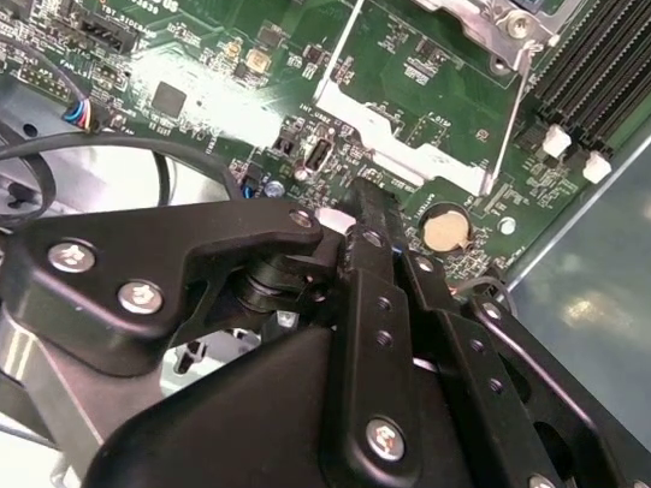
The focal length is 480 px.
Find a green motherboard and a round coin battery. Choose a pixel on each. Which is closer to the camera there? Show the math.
Green motherboard: pixel (194, 19), depth ≈ 16.8 cm
Round coin battery: pixel (443, 228), depth ≈ 20.4 cm
Compare the depths: 16.8 < 20.4
Answer: green motherboard
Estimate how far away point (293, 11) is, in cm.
16.7
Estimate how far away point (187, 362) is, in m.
0.138
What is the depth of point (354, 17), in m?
0.167
